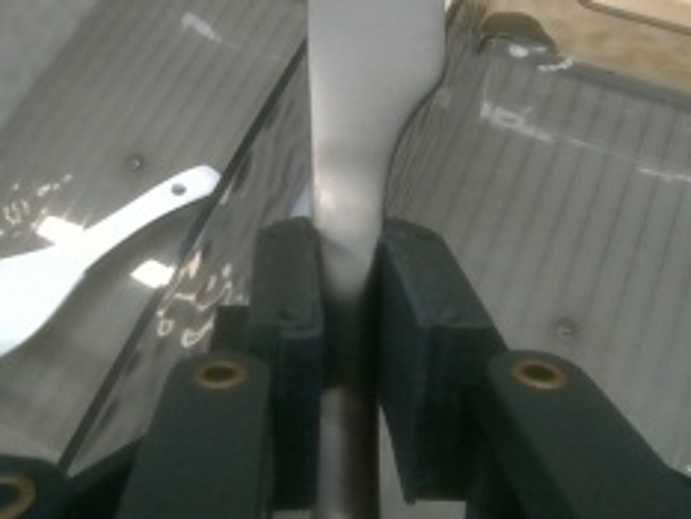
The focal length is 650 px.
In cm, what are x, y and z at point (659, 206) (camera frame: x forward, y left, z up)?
(27.3, -12.7, 2.2)

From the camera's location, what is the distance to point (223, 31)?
12.34 inches

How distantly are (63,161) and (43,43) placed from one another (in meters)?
0.07

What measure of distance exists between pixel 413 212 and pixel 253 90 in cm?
9.6

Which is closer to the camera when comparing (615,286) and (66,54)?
(615,286)

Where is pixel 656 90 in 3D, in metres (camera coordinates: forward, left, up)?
(0.295, -0.137, 0.075)

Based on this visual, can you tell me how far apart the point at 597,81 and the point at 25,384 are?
27.6cm

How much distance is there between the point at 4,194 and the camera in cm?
27.8

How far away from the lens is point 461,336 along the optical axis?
72 mm

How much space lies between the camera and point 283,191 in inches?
9.86

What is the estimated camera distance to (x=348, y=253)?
85mm

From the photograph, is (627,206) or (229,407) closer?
(229,407)

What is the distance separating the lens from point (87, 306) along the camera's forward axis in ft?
0.84

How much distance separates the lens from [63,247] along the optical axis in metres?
0.25

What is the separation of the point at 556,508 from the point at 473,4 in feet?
0.78

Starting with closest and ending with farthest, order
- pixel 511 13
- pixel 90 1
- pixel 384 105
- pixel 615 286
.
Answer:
pixel 384 105 < pixel 615 286 < pixel 511 13 < pixel 90 1

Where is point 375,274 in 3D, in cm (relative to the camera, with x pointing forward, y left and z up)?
(8.8, -0.4, -0.2)

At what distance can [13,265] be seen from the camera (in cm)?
24.8

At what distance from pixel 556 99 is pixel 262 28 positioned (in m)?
0.14

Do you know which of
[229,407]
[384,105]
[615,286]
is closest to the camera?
[229,407]

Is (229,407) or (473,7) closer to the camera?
(229,407)

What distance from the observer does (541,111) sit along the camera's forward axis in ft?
0.96
